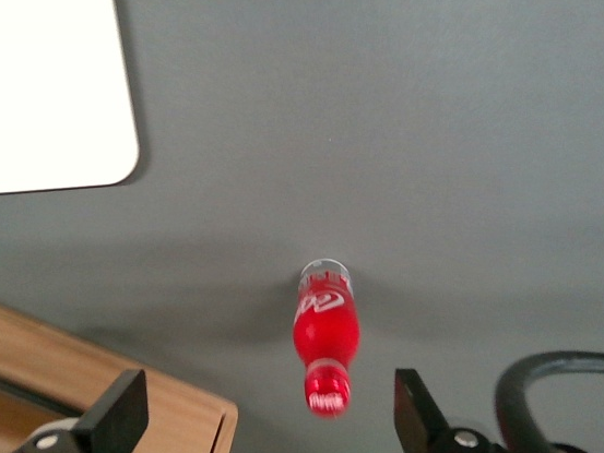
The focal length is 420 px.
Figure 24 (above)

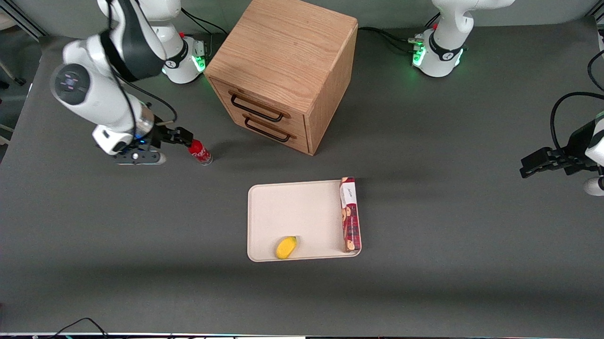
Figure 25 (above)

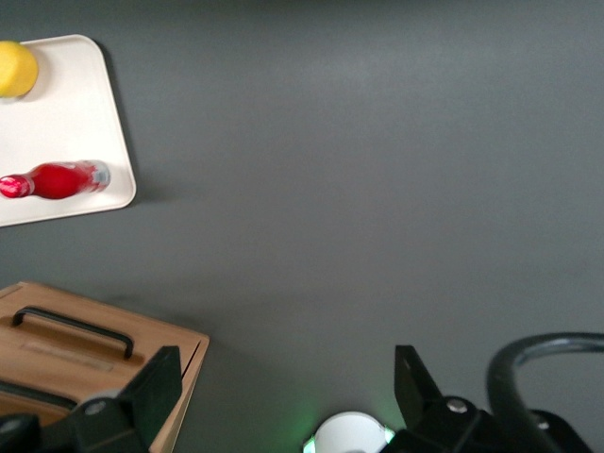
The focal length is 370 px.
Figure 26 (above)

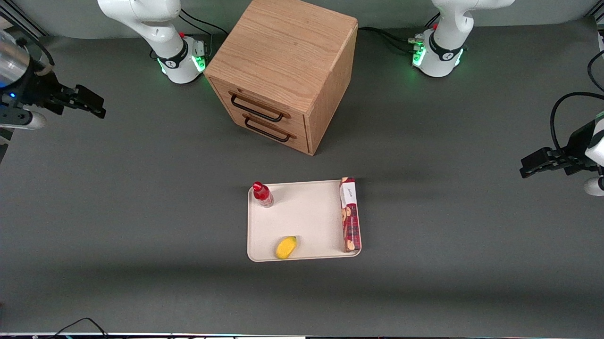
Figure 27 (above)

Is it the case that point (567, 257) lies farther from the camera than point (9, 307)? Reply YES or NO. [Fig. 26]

YES.

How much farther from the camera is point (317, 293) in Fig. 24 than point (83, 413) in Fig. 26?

247 mm.

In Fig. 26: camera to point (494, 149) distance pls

626 mm.

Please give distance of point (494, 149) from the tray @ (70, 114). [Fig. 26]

706 mm.

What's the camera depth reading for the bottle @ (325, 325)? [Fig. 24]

301 mm.

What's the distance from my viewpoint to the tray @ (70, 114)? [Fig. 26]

575 mm.

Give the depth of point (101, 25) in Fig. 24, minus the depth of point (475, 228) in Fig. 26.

-288 mm.

